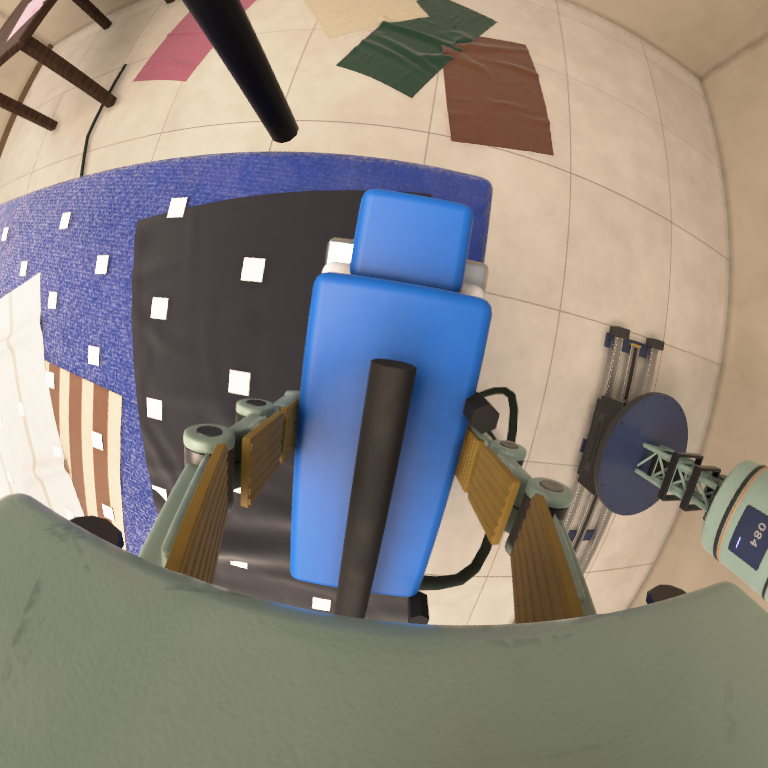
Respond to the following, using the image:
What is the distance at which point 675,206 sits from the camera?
3.461 feet

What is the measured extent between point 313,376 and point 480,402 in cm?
9.0

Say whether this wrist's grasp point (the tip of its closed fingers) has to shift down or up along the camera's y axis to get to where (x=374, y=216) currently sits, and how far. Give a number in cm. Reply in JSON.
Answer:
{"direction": "up", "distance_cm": 13.2}

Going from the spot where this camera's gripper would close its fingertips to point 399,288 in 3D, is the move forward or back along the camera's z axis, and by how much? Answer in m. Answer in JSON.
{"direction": "back", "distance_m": 0.025}

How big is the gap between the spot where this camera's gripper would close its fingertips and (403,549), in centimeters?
8.0

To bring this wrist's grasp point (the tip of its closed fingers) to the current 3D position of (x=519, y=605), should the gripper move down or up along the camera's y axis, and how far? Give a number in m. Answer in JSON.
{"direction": "down", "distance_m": 0.039}

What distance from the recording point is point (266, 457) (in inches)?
5.80

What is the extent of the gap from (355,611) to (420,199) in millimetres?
261

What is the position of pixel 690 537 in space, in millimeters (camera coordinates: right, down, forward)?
(1659, 831, 1171)

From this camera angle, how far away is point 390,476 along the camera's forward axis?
0.166m

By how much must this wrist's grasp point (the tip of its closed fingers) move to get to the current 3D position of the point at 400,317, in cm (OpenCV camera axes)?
(1.1, -6.8, -2.3)

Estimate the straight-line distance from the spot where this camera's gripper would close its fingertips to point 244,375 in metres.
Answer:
0.203

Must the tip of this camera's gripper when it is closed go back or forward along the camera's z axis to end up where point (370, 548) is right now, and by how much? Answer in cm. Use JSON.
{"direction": "back", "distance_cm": 2.3}

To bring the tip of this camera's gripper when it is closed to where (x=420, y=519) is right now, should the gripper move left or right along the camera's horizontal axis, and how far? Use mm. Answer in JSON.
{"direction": "right", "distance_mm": 26}

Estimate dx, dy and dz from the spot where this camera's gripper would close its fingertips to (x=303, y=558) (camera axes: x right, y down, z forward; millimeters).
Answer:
(-54, 90, 17)

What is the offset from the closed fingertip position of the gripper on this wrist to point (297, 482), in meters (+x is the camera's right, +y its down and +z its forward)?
(-0.051, 0.027, 0.003)

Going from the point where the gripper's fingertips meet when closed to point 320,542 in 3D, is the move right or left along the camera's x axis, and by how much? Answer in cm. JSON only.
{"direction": "left", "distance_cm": 4.0}

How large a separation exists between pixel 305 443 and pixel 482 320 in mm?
121

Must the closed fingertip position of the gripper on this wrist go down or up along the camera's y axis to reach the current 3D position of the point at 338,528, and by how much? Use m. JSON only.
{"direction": "down", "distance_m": 0.060}

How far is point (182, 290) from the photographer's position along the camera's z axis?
32.1 centimetres
